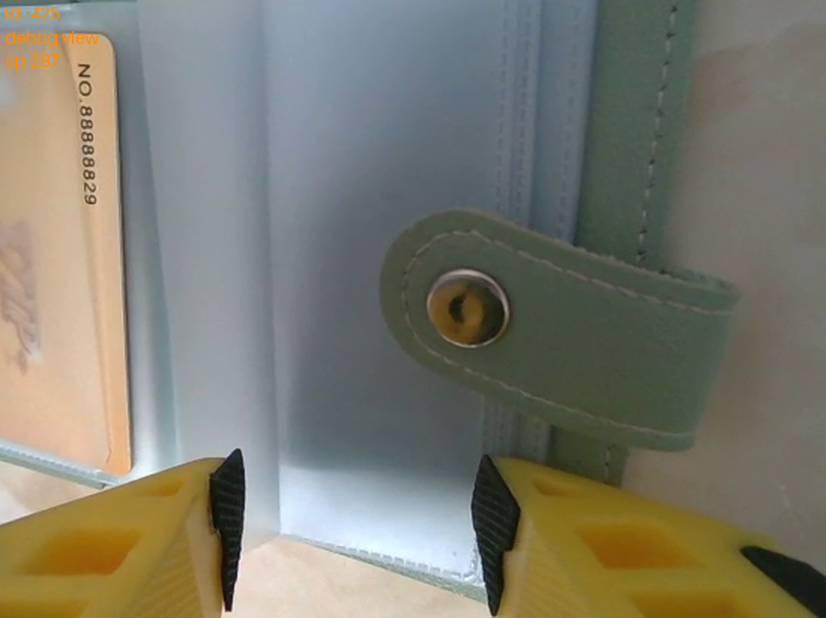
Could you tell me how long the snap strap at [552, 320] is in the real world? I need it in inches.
2 inches

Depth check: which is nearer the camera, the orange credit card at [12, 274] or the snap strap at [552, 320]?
The snap strap

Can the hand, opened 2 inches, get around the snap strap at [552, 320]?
Yes

